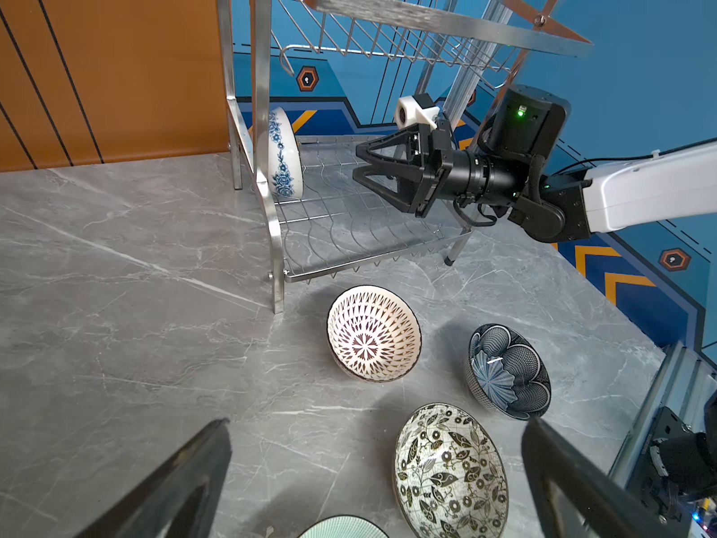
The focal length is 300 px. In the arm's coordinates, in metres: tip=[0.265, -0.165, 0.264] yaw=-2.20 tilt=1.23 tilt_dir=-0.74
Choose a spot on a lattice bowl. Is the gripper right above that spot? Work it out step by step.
Lattice bowl: at (372, 332)
Where the gripper would land: (293, 515)
Error right in the picture: about 0.067 m
Error up in the picture: about 0.177 m
Picture right, in the arm's axes = (cos(yaw), sin(yaw)) = (cos(-2.20), sin(-2.20)) = (-0.589, -0.808)
Picture up, in the arm's axes = (-sin(yaw), cos(yaw)) = (0.808, -0.589)
Move = error right * picture right + error up * picture up = 0.067 * (-0.589, -0.808) + 0.177 * (0.808, -0.589) = (0.104, -0.158) m
Target = tip + move = (0.265, -0.165) + (0.104, -0.158) = (0.369, -0.323) m
Distance to move = sqrt(0.104^2 + (-0.158)^2) = 0.189 m
Lined up (within 0.02 m)? 0.189 >= 0.02, so no
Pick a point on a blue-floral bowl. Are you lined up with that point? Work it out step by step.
Blue-floral bowl: at (285, 158)
Where the gripper would land: (293, 515)
Error right in the picture: about -0.084 m
Error up in the picture: about 0.332 m
Picture right, in the arm's axes = (cos(yaw), sin(yaw)) = (cos(-2.20), sin(-2.20)) = (-0.589, -0.808)
Picture up, in the arm's axes = (-sin(yaw), cos(yaw)) = (0.808, -0.589)
Move = error right * picture right + error up * picture up = -0.084 * (-0.589, -0.808) + 0.332 * (0.808, -0.589) = (0.318, -0.128) m
Target = tip + move = (0.265, -0.165) + (0.318, -0.128) = (0.583, -0.293) m
Distance to move = sqrt(0.318^2 + (-0.128)^2) = 0.343 m
Lined up (within 0.02 m)? 0.343 >= 0.02, so no
